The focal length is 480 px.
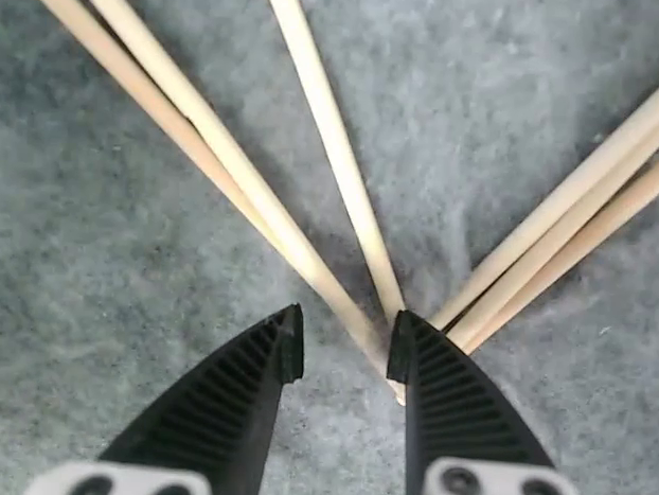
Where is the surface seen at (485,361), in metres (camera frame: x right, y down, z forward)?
(0.044, 0.032, 0.134)

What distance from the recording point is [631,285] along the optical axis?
122mm

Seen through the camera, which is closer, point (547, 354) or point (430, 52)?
point (430, 52)

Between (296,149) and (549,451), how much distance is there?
0.387ft

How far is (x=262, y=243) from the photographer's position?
0.122 m

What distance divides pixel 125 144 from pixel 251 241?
1.44 inches

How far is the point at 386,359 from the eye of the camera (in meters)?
0.136

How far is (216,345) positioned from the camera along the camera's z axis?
0.135m

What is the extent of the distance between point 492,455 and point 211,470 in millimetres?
48

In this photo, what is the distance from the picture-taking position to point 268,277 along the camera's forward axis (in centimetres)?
12.6

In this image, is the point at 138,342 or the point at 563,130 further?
the point at 138,342

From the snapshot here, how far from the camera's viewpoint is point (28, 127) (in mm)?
111

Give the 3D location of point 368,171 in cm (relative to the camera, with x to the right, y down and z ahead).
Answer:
(0.9, -1.8, 11.2)

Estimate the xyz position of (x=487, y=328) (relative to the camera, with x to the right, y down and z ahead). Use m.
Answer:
(0.043, 0.022, 0.128)

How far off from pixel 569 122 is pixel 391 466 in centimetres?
11.2

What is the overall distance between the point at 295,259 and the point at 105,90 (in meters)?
0.058

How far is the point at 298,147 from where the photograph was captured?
111 millimetres

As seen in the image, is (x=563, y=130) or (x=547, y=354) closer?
(x=563, y=130)

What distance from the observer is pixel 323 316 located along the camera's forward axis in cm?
13.0

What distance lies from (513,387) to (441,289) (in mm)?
39

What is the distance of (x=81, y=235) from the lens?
0.121 meters
